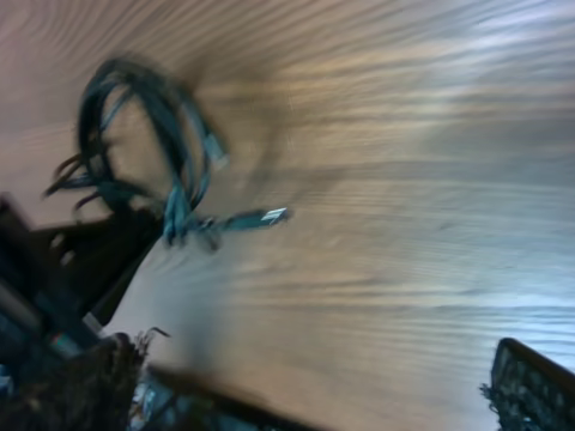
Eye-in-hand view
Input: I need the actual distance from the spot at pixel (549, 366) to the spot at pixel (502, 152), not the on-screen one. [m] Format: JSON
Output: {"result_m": 0.17}
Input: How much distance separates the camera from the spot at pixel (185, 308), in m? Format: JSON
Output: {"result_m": 0.49}
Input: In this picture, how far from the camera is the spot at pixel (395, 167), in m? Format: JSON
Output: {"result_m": 0.25}
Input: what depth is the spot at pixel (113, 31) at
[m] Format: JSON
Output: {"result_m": 0.37}
